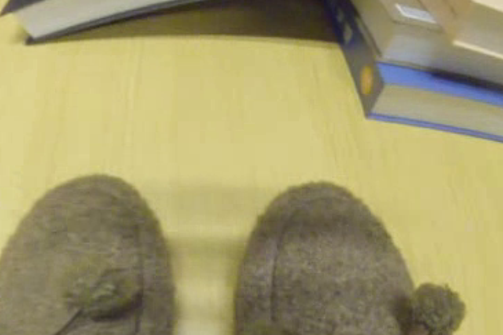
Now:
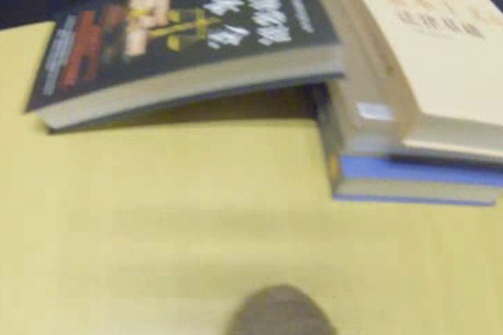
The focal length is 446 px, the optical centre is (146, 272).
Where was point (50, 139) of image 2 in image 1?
[29, 50]
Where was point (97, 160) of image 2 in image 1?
[80, 68]
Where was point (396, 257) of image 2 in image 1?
[445, 188]
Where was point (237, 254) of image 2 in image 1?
[253, 167]
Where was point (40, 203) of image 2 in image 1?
[5, 110]
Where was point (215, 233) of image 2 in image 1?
[224, 143]
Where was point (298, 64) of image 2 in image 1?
out of view
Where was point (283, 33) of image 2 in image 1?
out of view
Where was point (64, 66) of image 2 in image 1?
out of view
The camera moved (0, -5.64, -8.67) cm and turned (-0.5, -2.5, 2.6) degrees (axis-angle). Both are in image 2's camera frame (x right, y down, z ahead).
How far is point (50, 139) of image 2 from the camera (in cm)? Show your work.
In image 1: (29, 50)
Lens distortion: too large to triangulate
Depth: about 38.5 cm
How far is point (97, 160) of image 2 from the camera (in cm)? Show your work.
In image 1: (80, 68)
Lens distortion: too large to triangulate
Depth: about 36.9 cm
